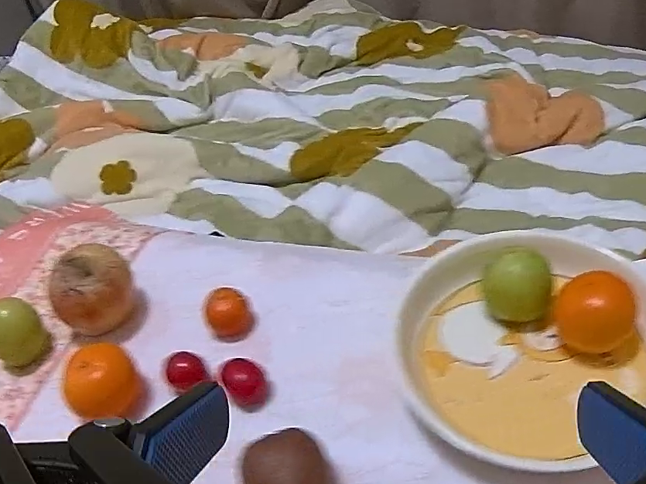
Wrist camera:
Prompt: After a pan to centre the green apple that goes twice as far as needed, on which side of centre does the green apple end up, left or right?
Response: left

Prompt: After a pan to centre the green apple that stops halfway, on which side of centre does the green apple remain, right or left?
Response: right

